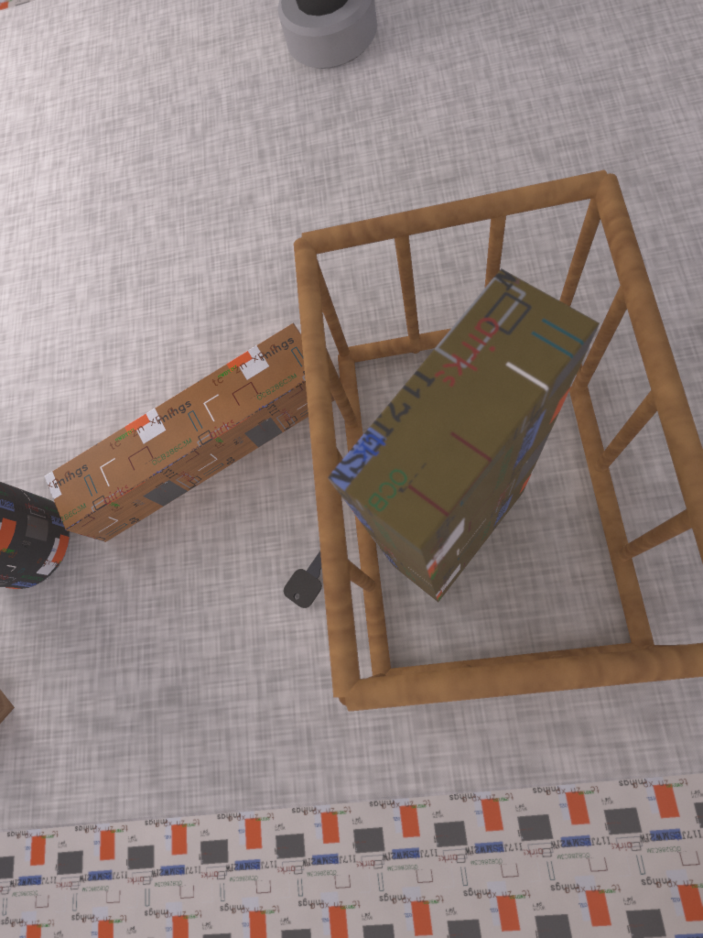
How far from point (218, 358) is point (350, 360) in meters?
0.105

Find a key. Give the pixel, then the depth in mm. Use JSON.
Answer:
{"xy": [305, 584], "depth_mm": 368}

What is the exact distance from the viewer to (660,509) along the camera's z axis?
1.143ft

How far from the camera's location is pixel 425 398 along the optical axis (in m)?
0.175

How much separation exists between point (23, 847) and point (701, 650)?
1.495 metres

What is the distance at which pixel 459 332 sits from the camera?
180mm

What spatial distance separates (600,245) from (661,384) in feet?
0.706

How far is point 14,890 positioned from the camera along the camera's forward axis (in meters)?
1.193

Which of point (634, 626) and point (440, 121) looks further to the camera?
point (440, 121)

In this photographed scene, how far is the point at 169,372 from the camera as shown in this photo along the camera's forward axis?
1.432 ft

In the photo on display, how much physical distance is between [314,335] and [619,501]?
21.7 cm

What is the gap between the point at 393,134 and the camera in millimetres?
468

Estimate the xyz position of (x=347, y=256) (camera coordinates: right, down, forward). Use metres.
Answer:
(-0.003, -0.163, 0.440)

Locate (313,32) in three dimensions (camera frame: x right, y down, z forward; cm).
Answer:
(-3.1, -35.8, 47.1)

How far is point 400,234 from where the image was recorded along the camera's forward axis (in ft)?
0.940

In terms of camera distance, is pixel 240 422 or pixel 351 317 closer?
pixel 240 422

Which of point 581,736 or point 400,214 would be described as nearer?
point 400,214

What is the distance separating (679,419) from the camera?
0.231 m
